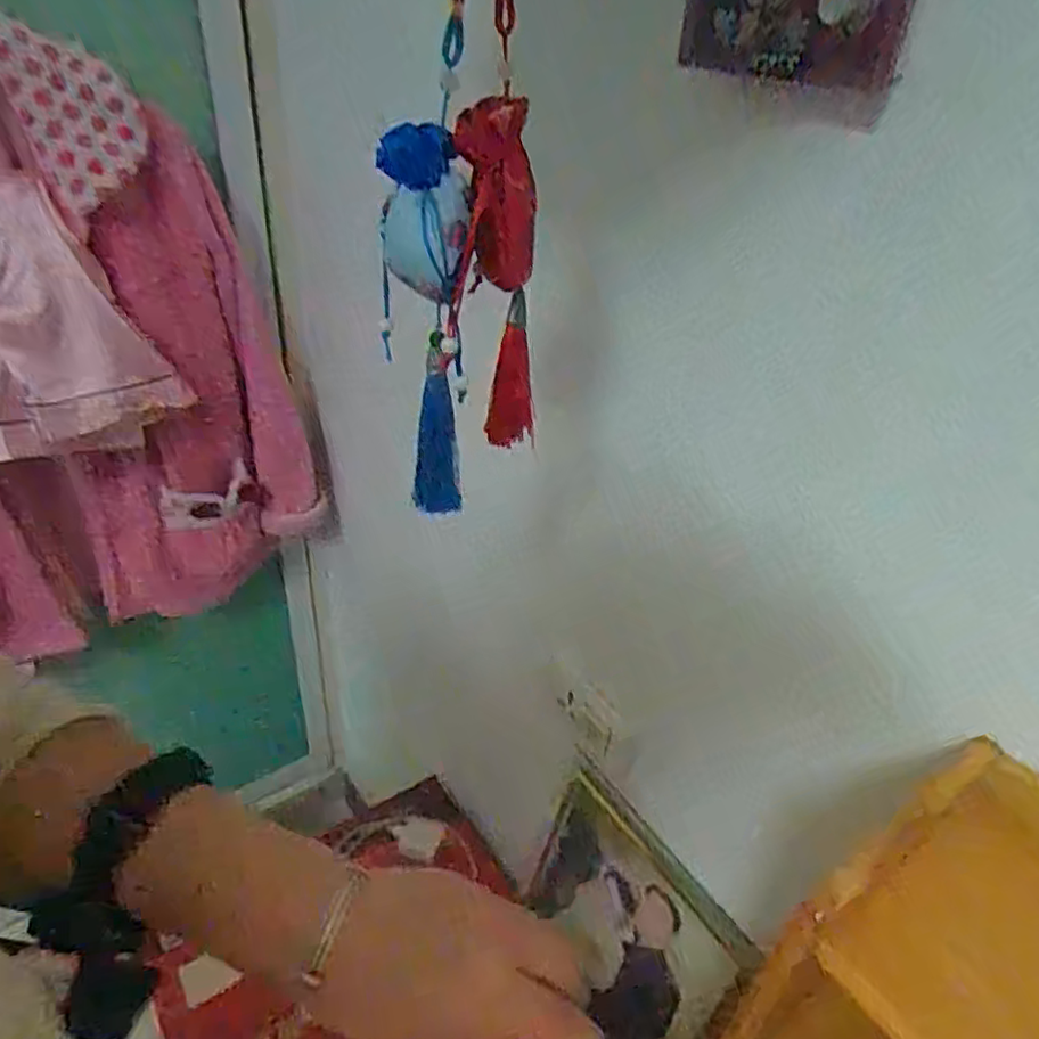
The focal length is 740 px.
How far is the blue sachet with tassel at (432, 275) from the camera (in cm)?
35.6
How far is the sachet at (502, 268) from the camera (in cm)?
34.7
